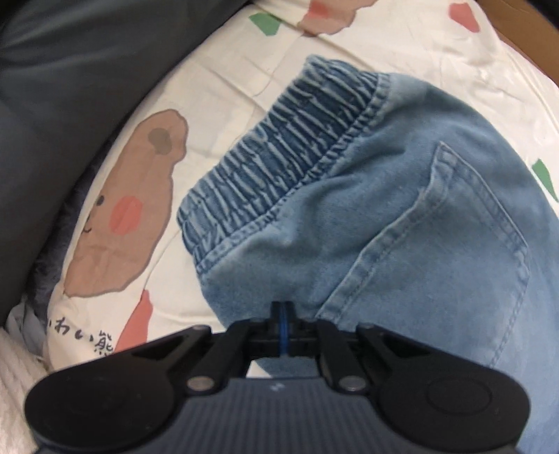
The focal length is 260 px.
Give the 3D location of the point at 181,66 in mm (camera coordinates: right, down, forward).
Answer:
(-106, -195, 223)

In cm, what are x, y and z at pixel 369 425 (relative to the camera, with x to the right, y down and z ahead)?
(2.0, 3.9, 4.3)

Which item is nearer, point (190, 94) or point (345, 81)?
point (345, 81)

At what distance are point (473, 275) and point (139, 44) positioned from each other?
0.345 m

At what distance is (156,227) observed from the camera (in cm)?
19.2

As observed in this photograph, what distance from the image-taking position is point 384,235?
13.8 centimetres

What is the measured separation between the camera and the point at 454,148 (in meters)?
0.122

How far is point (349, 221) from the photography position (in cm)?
13.5

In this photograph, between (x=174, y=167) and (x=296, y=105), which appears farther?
(x=174, y=167)

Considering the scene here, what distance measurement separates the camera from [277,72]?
0.198m

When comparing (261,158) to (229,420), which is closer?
(229,420)

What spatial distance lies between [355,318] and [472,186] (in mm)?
112

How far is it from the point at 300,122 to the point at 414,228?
0.290 feet

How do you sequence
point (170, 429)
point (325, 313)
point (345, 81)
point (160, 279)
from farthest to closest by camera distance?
point (160, 279) → point (325, 313) → point (345, 81) → point (170, 429)

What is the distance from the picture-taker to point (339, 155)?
12.7cm

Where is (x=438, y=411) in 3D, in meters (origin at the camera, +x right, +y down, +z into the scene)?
(0.038, 0.039, 0.041)

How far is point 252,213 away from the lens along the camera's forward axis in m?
0.133

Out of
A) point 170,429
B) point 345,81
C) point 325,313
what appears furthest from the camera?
point 325,313

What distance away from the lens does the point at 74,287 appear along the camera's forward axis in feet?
0.642

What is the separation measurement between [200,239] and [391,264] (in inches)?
4.40

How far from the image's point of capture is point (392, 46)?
0.197 metres

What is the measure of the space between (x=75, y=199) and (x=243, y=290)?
0.230 meters

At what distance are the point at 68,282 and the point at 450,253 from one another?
13.09 inches
